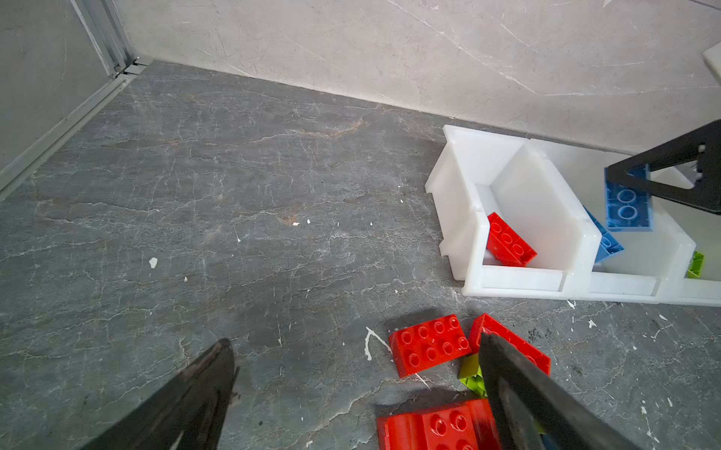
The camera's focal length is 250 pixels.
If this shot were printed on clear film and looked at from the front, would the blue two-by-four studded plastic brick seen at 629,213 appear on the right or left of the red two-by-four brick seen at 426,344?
Right.
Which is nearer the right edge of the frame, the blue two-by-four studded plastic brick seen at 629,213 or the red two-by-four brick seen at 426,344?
The blue two-by-four studded plastic brick.
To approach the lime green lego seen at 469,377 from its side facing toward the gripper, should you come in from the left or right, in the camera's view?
Left.
